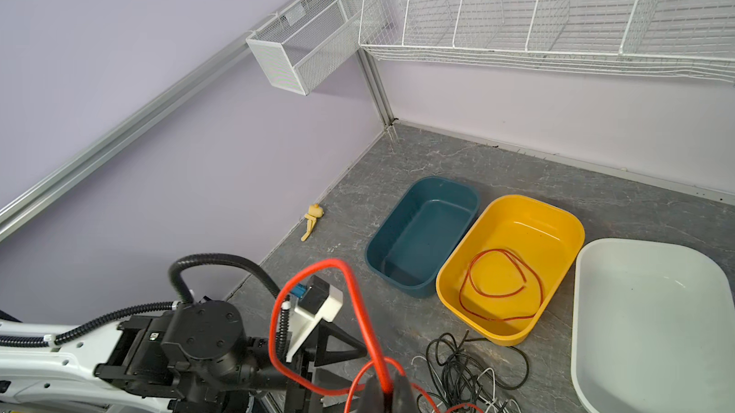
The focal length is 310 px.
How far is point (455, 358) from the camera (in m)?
0.503
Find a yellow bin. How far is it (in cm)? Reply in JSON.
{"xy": [521, 225], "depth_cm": 59.7}
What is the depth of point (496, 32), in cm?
59.9
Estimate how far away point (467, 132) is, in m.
0.842
